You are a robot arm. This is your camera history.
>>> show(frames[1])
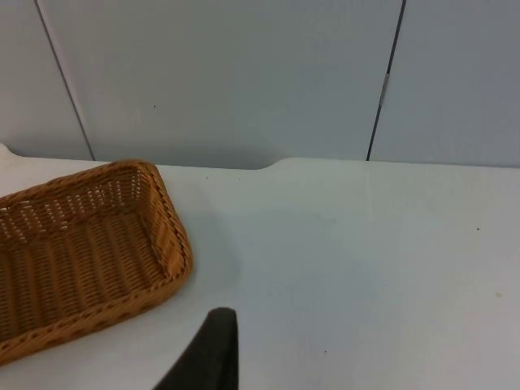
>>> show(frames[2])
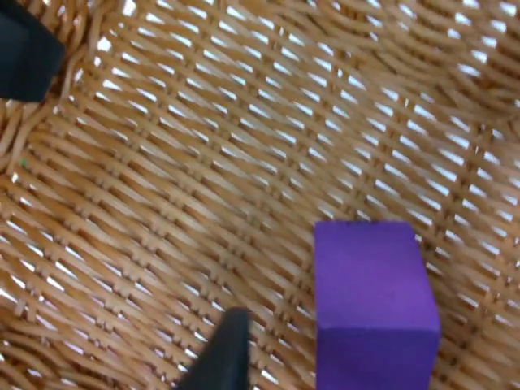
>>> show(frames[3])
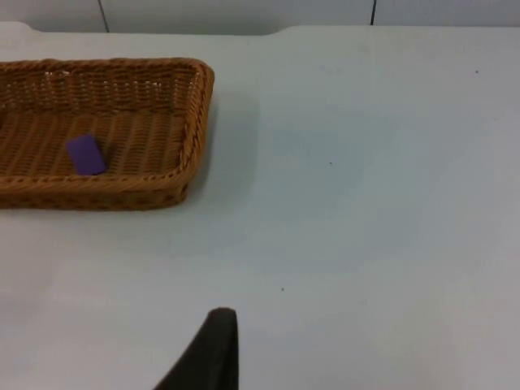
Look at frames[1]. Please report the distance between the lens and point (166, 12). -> about 54.7 cm
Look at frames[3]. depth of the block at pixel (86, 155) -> about 52.0 cm
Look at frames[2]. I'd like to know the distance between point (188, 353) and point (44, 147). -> about 9.2 cm
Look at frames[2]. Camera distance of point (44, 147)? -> about 18.4 cm
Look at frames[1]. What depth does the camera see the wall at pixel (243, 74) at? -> about 60.0 cm
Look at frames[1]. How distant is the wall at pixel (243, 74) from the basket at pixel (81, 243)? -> about 28.1 cm
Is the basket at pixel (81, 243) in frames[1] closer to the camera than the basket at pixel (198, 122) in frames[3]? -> no
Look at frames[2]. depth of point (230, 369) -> about 8.5 cm
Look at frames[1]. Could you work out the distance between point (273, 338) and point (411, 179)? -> about 30.2 cm
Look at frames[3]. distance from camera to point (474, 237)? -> about 46.2 cm
